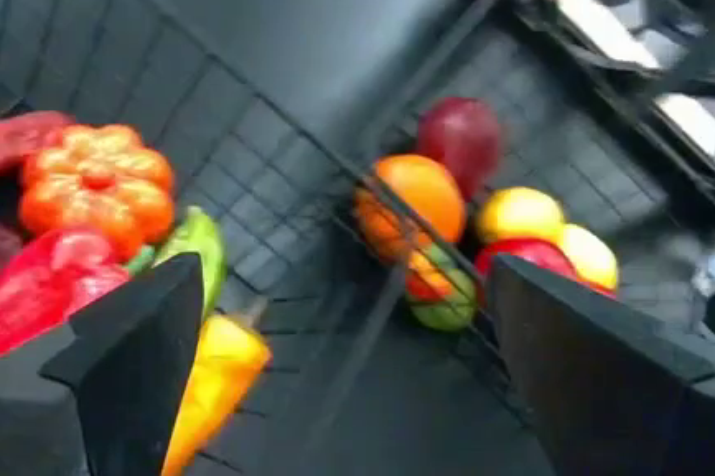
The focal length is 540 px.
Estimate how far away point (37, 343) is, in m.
0.068
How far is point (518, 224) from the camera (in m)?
0.409
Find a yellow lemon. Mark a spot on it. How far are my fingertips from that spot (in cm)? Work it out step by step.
Where the fingertips would meet: pixel (353, 281), depth ≈ 11.0 cm
Yellow lemon: pixel (521, 214), depth ≈ 41.3 cm
Ahead = object depth − fingertip depth = 41.3 − 11.0 = 30.3 cm
Right of the fingertips ≈ 15.9 cm
Down from the fingertips ≈ 0.2 cm
Distance = √(ahead² + right² + down²) = √(30.3² + 15.9² + 0.2²) = 34.2 cm
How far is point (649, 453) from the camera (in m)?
0.064
